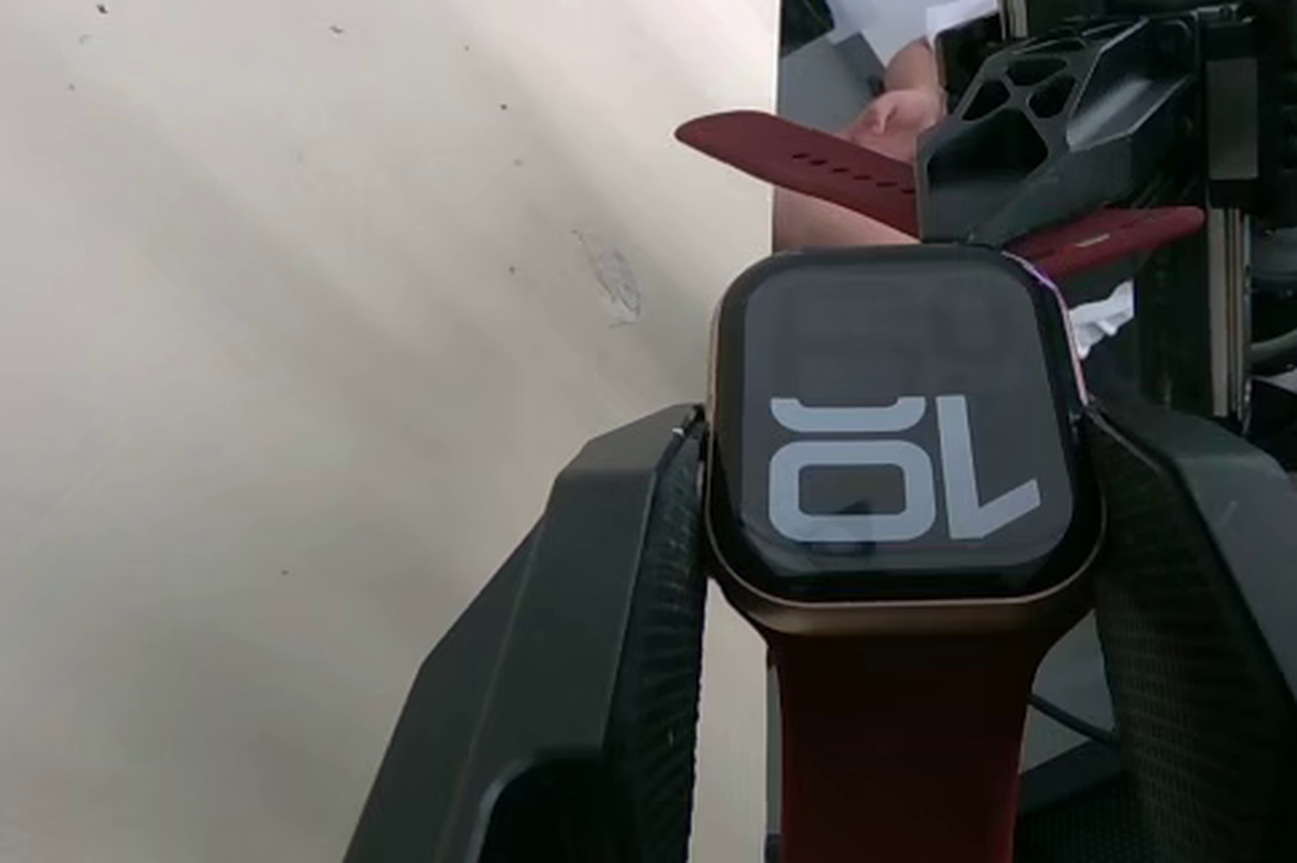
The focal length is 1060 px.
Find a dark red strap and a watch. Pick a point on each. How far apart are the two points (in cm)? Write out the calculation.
Dark red strap: pixel (899, 724), depth ~ 8.7 cm
Watch: pixel (904, 505), depth ~ 8.8 cm
Difference in the image plane ~ 1.8 cm
Depth difference = 8.8 - 8.7 = 0.1 cm
Total distance = sqrt(difference in the image plane**2 + depth difference**2) = sqrt(1.8**2 + 0.1**2) = 1.8 cm
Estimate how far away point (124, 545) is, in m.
0.131
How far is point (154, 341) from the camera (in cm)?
14.7
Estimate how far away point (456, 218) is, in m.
0.216
